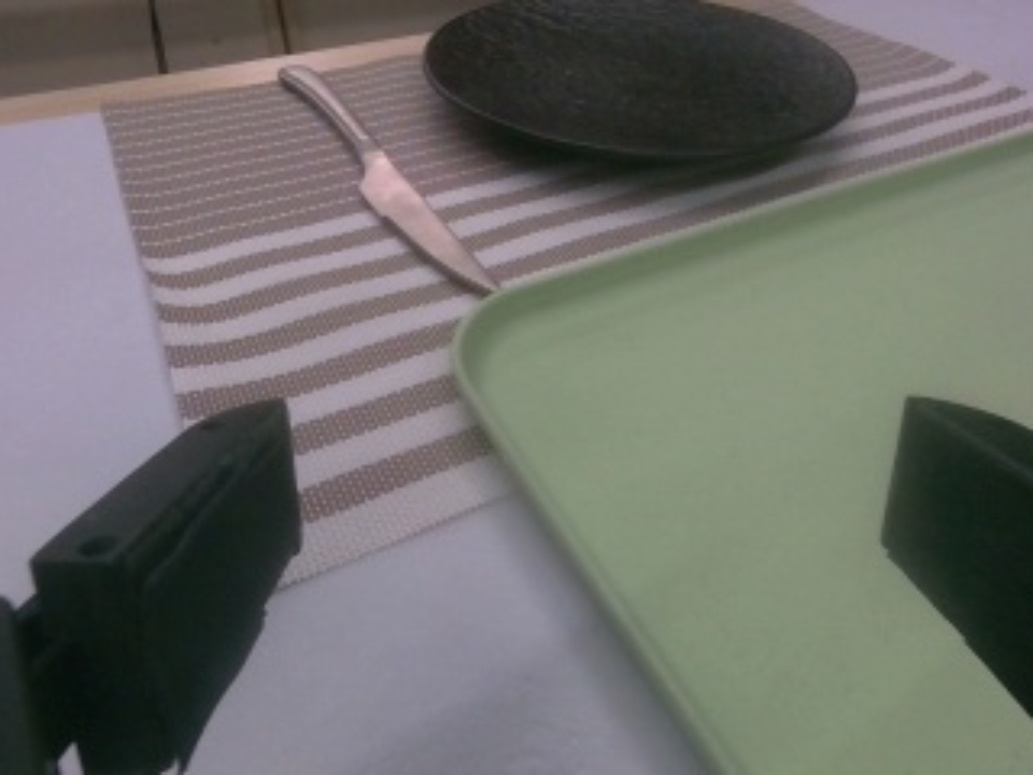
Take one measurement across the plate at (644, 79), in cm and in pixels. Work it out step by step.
True size ~ 19.6 cm
Edge pixels: (430, 80), (853, 80)
Size in the image = 853 - 430 = 423 px
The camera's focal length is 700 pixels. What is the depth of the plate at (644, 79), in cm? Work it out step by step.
Depth = focal length * true size / size in the image = 700 * 19.6 / 423 = 32.4 cm
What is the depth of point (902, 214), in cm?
27.7
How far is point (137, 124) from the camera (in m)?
0.325
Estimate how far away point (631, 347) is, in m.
0.215
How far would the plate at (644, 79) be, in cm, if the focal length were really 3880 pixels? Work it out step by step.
Depth = focal length * true size / size in the image = 3880 * 19.6 / 423 = 179.8 cm
